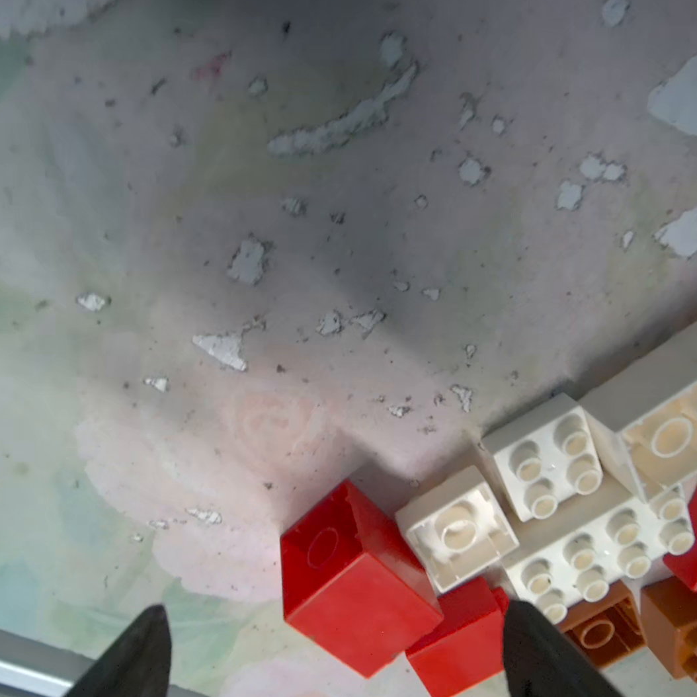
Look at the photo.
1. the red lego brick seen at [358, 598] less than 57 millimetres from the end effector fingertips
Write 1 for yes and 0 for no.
1
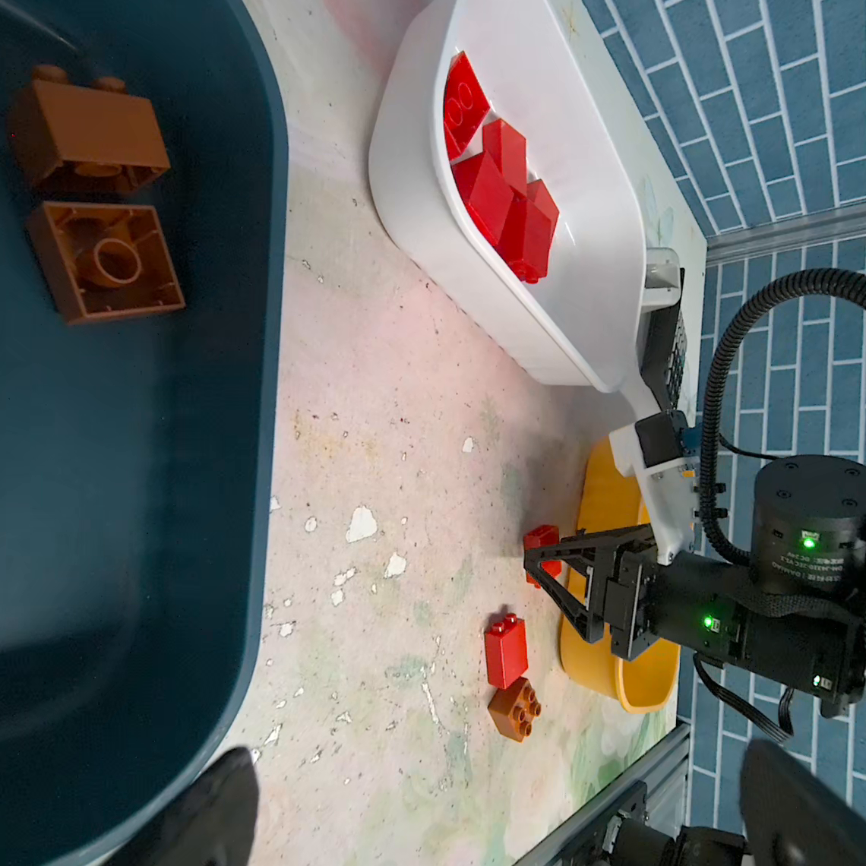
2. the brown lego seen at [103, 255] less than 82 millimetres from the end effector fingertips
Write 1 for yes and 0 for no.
0
